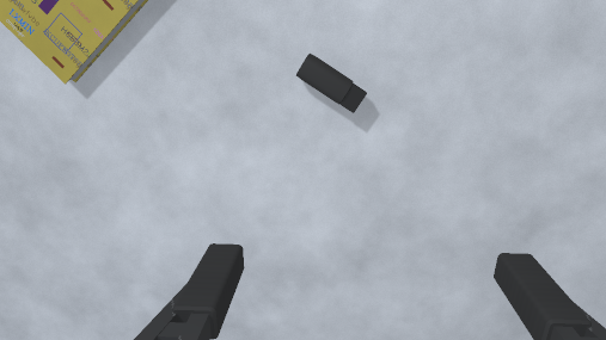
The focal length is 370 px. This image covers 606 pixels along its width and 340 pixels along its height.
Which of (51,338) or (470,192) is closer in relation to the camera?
(470,192)

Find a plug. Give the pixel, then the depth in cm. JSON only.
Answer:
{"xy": [331, 82], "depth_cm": 25.4}

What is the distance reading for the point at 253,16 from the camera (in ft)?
0.863

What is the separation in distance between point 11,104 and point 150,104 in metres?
0.114

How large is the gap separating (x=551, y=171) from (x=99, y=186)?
1.209 feet

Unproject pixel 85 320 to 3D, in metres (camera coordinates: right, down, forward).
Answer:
(-0.210, 0.146, 0.372)

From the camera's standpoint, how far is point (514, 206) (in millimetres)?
286

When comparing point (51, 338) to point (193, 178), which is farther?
point (51, 338)

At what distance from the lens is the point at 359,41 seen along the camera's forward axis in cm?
26.0

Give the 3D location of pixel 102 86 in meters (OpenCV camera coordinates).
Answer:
(-0.155, -0.065, 0.293)

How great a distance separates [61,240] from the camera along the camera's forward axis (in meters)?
0.344

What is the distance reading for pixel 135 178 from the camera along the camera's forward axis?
1.036ft

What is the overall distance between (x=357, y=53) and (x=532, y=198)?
0.180 meters

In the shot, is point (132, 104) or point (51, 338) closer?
point (132, 104)

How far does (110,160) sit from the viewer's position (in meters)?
0.313

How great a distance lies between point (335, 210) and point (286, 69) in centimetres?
12.0

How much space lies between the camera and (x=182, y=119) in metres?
0.294

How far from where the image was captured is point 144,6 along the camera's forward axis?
0.270 m
